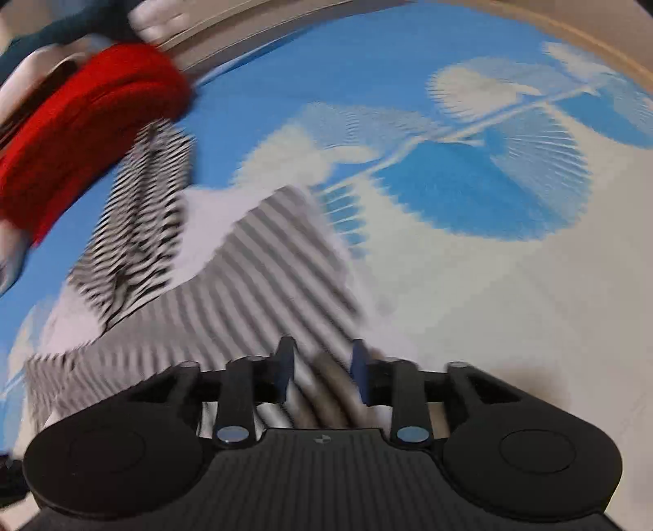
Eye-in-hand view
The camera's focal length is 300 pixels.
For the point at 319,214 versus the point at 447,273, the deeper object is the point at 319,214.
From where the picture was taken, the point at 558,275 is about 16.6 centimeters away.
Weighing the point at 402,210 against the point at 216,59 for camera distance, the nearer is the point at 402,210.
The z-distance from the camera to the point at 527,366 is 14.6 centimeters.
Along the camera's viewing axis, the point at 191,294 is 24.9 centimeters out.
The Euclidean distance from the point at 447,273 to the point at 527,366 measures 8.1 centimeters.
